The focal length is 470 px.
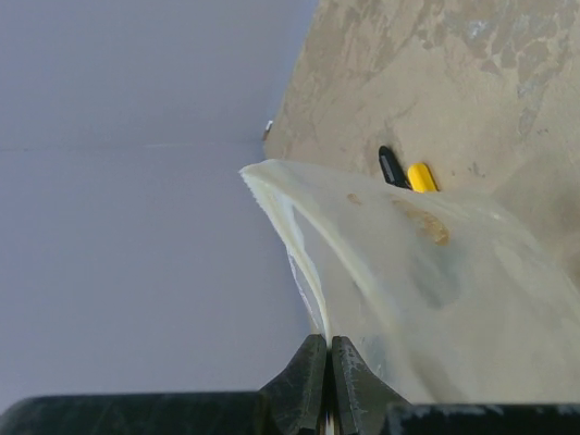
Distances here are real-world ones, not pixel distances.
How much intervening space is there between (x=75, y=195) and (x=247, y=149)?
0.308 m

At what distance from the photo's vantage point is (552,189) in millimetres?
305

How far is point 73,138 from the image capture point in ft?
2.655

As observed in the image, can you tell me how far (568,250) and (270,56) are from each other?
55.1 centimetres

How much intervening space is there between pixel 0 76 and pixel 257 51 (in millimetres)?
340

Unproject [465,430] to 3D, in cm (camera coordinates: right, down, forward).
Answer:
(1.2, 1.5, 3.1)

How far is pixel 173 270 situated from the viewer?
78.5 centimetres

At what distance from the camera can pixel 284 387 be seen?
0.096 metres

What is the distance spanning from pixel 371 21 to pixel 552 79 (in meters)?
0.248

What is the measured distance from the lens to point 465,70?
373 mm

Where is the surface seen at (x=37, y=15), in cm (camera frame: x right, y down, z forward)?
(-29.4, -23.6, 58.9)

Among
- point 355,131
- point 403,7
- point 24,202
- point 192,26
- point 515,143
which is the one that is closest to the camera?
point 515,143

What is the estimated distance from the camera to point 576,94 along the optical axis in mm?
281

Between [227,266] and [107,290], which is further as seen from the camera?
[227,266]

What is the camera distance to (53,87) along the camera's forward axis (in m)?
0.697

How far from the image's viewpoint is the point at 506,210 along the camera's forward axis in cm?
34.4

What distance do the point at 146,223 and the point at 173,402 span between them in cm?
80.7

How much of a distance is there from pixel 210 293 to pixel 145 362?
0.143m

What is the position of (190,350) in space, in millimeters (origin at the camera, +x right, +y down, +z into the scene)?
(-150, 205, 736)

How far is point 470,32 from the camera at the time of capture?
362 millimetres

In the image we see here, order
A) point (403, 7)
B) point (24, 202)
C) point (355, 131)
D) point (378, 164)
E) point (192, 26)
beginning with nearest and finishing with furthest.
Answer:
point (403, 7)
point (378, 164)
point (355, 131)
point (192, 26)
point (24, 202)

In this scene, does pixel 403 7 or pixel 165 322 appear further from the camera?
pixel 165 322
